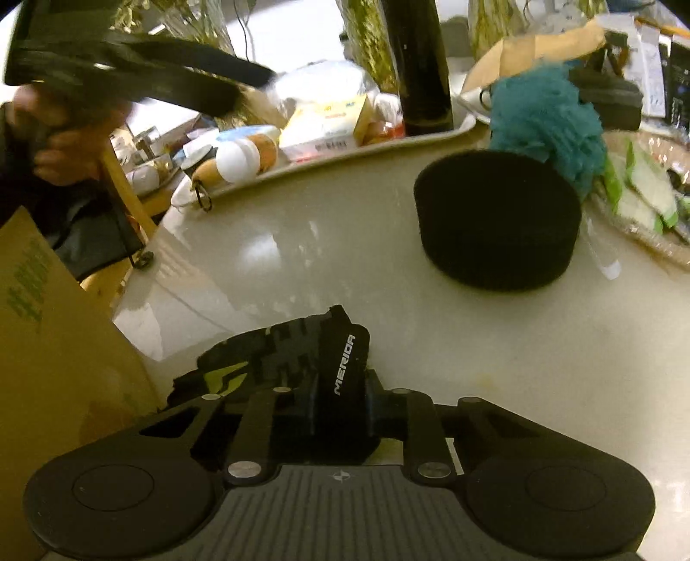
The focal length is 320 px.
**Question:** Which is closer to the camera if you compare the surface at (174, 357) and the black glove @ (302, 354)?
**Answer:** the black glove @ (302, 354)

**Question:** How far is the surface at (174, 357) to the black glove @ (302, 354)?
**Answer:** 13.4 cm

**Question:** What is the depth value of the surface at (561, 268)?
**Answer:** 18.3 cm

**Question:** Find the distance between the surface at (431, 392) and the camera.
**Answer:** 17.2 cm

